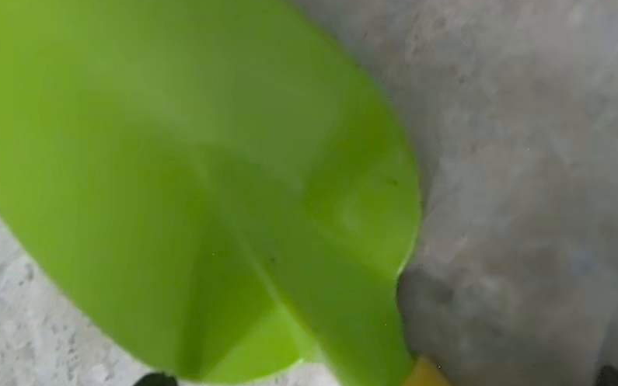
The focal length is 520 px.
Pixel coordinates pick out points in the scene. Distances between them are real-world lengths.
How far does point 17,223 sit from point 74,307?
0.021 metres

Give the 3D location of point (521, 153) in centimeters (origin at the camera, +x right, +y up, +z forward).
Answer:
(3.7, 0.7, 8.8)

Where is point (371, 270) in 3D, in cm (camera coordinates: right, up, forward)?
(1.2, -1.2, 9.6)

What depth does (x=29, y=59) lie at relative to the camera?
0.316ft

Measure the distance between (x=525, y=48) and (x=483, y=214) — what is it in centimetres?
2.8

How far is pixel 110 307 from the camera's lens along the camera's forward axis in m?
0.109

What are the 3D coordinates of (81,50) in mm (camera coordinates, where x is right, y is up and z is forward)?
(-39, 24, 94)

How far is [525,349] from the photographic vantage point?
0.098 m

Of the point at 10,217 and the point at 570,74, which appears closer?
the point at 570,74

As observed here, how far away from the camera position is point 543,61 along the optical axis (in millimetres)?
82

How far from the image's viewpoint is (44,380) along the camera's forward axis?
126mm

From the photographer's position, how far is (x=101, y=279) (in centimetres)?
10.7

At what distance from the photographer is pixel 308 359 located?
0.335ft

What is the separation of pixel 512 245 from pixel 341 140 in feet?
0.116

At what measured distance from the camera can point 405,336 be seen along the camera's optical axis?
0.102 meters

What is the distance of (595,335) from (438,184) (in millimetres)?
38

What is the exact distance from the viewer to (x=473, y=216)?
0.093 m

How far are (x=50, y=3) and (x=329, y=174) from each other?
0.182 feet

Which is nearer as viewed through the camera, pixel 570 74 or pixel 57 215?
pixel 570 74

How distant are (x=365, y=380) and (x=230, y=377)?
29 mm
